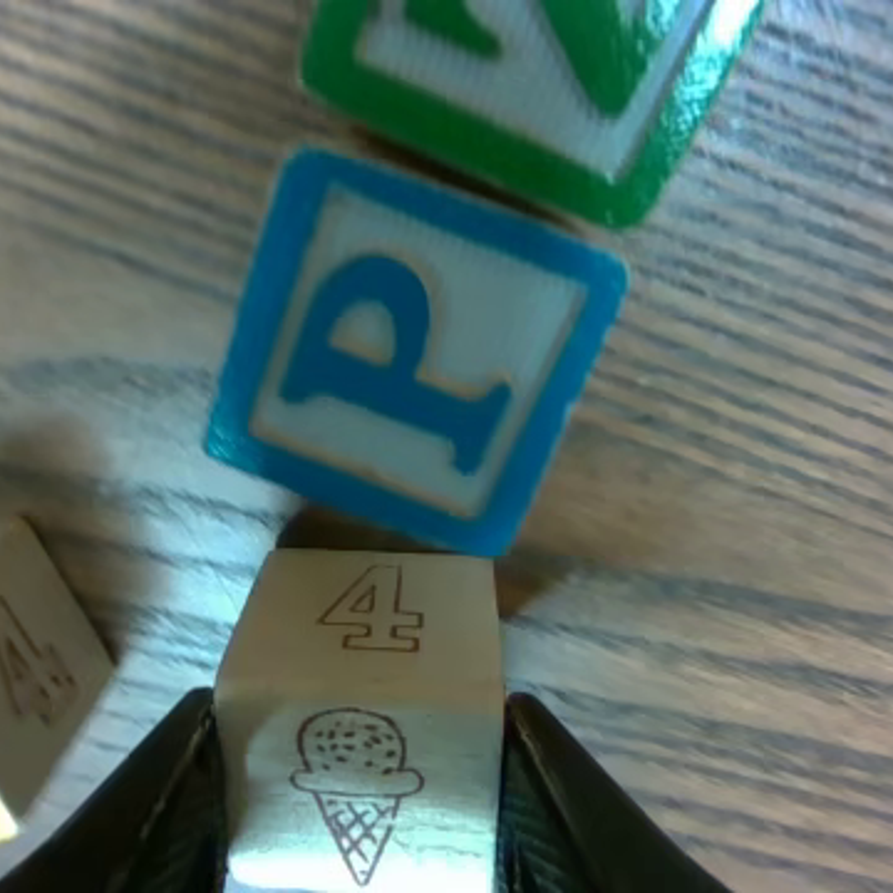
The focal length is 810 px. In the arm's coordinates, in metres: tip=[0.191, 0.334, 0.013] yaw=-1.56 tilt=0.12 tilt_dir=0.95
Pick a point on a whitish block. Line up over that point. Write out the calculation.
Whitish block: pixel (358, 708)
Where the gripper would land: (358, 738)
Error right in the image ≈ 0.001 m
Error up in the image ≈ 0.009 m
Image right, in the arm's axes = (cos(yaw), sin(yaw)) = (cos(-1.56), sin(-1.56)) = (0.011, -1.000)
Image up, in the arm's axes = (-sin(yaw), cos(yaw)) = (1.000, 0.011)
Move = error right · image right + error up · image up = 0.001 · (0.011, -1.000) + 0.009 · (1.000, 0.011) = (0.009, -0.001) m
Target = tip + move = (0.191, 0.334) + (0.009, -0.001) = (0.200, 0.333) m
Length of the move = √(0.009² + (-0.001)²) = 0.009 m
Lined up before the move (within 0.02 m)? 0.009 < 0.02, so yes
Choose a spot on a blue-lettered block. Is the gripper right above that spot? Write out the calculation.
Blue-lettered block: pixel (430, 308)
Where the gripper would land: (358, 738)
Error right in the image ≈ 0.008 m
Error up in the image ≈ 0.053 m
Image right, in the arm's axes = (cos(yaw), sin(yaw)) = (cos(-1.56), sin(-1.56)) = (0.011, -1.000)
Image up, in the arm's axes = (-sin(yaw), cos(yaw)) = (1.000, 0.011)
Move = error right · image right + error up · image up = 0.008 · (0.011, -1.000) + 0.053 · (1.000, 0.011) = (0.053, -0.007) m
Target = tip + move = (0.191, 0.334) + (0.053, -0.007) = (0.244, 0.327) m
Length of the move = √(0.053² + (-0.007)²) = 0.053 m
Lined up (within 0.02 m)? 0.053 ≥ 0.02, so no
